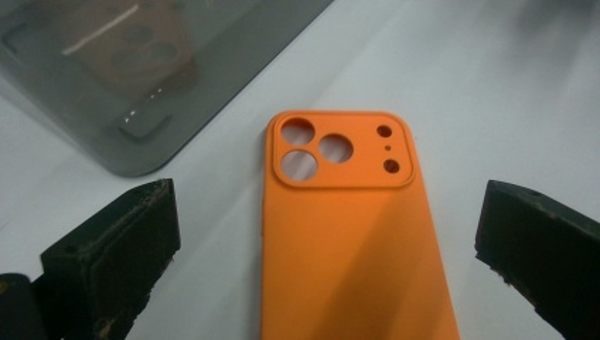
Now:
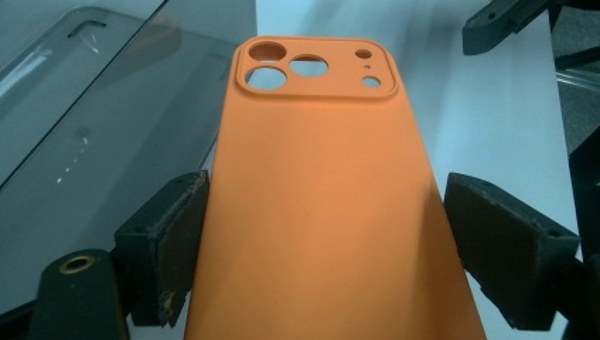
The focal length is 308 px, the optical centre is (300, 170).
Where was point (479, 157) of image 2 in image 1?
[566, 110]
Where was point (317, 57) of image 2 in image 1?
moved
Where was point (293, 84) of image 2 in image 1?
moved
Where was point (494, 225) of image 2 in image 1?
on the gripper
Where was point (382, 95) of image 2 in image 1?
moved
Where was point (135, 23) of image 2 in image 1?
out of view
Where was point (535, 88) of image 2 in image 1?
out of view
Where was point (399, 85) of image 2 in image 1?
moved
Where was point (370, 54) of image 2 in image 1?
moved
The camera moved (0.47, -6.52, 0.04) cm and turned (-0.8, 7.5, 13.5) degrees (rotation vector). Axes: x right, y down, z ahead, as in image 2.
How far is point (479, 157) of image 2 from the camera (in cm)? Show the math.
Match in image 1: (566, 110)
Lens distortion: small
With the camera's turn undone = (566, 110) rotated by (0.8, -7.5, -13.5) degrees = (484, 60)
Parallax in y = 60 − 157 = -97 px
Pixels from centre = 60 − 170 = -110 px
Depth = (focal length × move down − pixels from centre × move ahead) ÷ parallax = (308 × (-6.52) − (-110) × 0.04) ÷ (-97) = (-2008.16 − (-4.4)) ÷ (-97) = -2003.76 ÷ (-97) = 20.7 cm
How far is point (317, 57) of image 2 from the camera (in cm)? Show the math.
Match in image 1: it moved, so can't triangulate
Depth ≈ 12.9 cm
